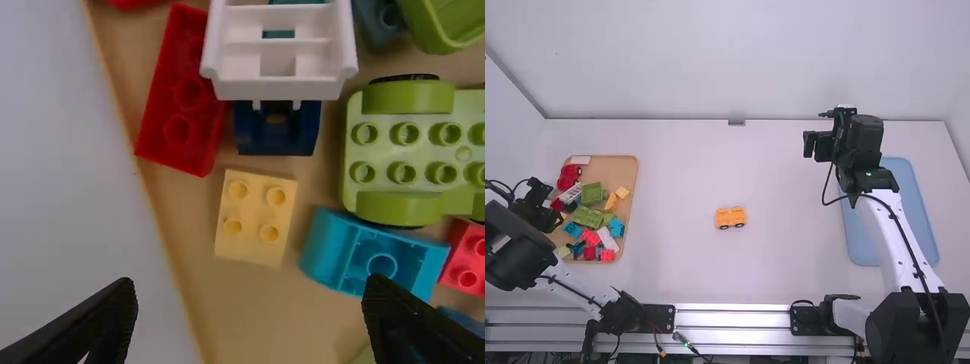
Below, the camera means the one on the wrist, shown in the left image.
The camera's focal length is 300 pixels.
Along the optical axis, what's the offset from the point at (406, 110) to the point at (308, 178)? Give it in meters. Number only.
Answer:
0.031
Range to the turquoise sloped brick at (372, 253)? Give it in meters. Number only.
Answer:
0.122
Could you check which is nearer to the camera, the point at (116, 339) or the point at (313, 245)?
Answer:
point at (116, 339)
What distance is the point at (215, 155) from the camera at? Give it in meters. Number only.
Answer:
0.136
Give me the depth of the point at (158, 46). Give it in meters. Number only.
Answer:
0.140
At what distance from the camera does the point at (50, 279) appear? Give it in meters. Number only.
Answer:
0.171
